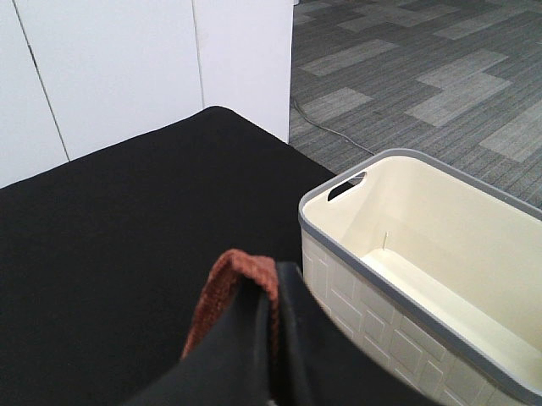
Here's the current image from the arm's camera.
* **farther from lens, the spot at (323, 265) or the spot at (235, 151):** the spot at (235, 151)
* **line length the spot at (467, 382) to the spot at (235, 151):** 72 cm
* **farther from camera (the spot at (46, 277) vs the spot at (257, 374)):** the spot at (46, 277)
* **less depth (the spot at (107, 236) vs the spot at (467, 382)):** the spot at (467, 382)
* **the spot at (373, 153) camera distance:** 222 cm
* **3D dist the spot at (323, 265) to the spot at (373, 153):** 177 cm
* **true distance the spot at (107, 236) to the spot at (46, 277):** 12 cm
